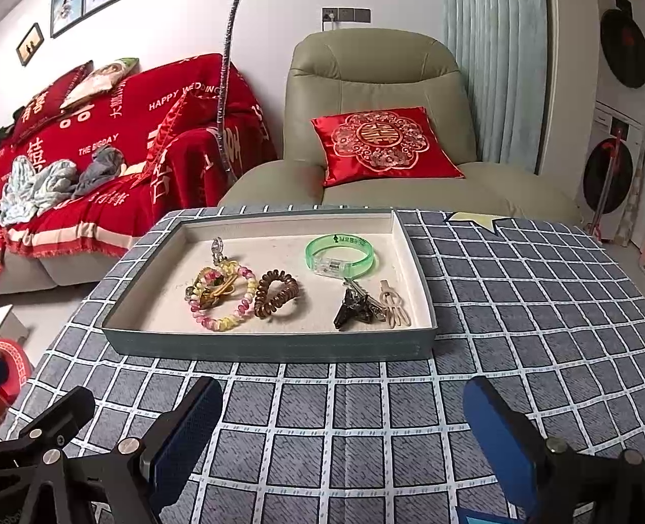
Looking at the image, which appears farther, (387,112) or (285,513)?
(387,112)

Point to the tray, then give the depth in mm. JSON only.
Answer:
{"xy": [273, 346], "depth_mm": 225}

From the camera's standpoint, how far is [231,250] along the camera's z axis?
38.4 centimetres

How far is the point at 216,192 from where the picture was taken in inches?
34.60

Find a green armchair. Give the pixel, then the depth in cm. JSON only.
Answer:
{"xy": [376, 75], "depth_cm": 110.0}

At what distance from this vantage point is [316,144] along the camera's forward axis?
3.676 feet

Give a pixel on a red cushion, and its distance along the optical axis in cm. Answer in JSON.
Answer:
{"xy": [386, 143], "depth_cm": 90.3}

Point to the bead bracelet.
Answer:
[227,304]

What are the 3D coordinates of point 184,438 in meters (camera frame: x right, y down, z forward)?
(-0.042, 0.051, 0.075)

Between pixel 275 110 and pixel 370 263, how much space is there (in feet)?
5.022

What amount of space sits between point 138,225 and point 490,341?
1.052m

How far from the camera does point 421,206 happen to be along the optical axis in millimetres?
695

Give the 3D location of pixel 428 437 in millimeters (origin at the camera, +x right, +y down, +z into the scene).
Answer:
(70, 115, 174)

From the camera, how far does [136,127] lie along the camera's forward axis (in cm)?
130.6

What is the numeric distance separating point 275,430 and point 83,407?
0.127 m

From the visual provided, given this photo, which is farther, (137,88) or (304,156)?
(137,88)

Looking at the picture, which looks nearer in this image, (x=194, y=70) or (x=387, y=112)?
(x=387, y=112)

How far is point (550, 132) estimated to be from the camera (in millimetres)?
888

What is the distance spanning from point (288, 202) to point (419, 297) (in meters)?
0.496

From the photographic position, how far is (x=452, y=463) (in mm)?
155

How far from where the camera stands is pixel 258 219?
1.311ft
